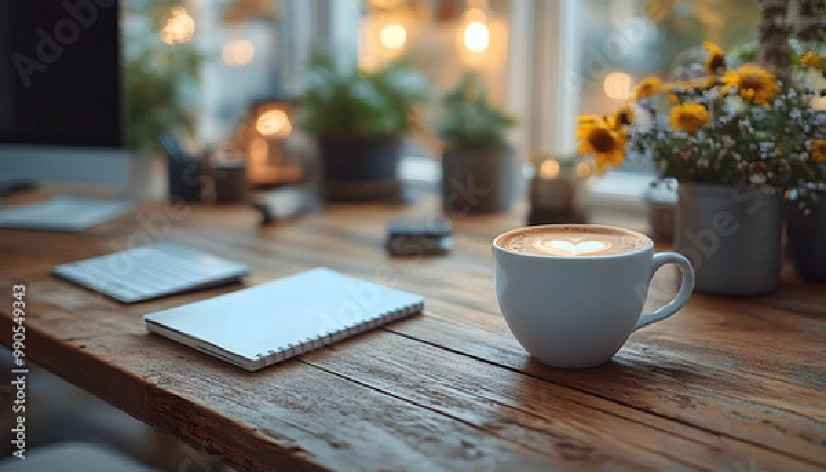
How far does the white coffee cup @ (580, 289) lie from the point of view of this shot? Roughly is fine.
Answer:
Approx. 32 inches
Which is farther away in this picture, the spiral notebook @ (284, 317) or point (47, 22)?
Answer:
Point (47, 22)
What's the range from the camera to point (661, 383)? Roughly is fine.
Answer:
Approx. 33 inches
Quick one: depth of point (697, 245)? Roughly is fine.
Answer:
Approx. 40 inches
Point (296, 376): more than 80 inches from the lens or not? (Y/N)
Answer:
N
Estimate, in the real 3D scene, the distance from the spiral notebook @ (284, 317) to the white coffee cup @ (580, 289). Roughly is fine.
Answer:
Approx. 9 inches
